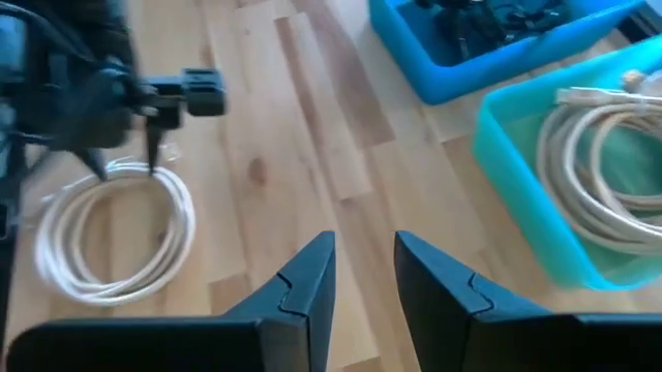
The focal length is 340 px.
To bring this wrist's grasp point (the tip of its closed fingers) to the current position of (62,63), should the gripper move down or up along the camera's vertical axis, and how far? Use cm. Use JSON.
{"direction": "up", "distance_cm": 9.4}

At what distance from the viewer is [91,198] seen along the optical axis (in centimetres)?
35.6

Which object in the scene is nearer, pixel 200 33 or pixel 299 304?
pixel 299 304

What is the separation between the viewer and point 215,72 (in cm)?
29.1

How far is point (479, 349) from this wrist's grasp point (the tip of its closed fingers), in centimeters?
5.5

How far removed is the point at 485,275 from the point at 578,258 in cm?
7.7

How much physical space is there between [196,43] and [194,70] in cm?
19.3

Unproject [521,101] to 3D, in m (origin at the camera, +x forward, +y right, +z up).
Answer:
(0.329, 0.182, 0.084)

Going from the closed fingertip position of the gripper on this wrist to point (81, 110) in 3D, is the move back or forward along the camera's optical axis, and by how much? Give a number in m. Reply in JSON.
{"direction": "forward", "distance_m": 0.087}

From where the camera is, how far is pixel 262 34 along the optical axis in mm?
446

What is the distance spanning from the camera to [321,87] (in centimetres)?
40.4

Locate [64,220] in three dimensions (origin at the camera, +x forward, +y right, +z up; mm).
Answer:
(346, -286, -36)

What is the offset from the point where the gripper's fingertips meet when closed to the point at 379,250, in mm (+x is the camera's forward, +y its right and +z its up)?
(210, 29, -43)

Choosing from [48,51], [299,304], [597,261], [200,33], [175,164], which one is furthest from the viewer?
[200,33]

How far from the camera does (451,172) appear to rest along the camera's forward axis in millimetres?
349

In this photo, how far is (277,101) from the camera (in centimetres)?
39.8

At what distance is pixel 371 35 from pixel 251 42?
158 millimetres

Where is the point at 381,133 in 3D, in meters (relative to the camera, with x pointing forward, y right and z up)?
(0.373, 0.048, 0.059)

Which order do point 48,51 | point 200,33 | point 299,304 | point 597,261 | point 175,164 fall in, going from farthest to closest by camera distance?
point 200,33 > point 175,164 > point 597,261 > point 48,51 > point 299,304

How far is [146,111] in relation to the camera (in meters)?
0.27

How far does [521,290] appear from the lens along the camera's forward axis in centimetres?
29.8

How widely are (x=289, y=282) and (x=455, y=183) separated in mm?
305

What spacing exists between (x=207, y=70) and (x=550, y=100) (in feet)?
1.12

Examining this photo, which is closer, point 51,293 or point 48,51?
point 48,51

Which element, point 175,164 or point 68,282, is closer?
point 68,282

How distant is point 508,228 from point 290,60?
31.9cm

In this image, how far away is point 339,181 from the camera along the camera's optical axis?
1.153ft
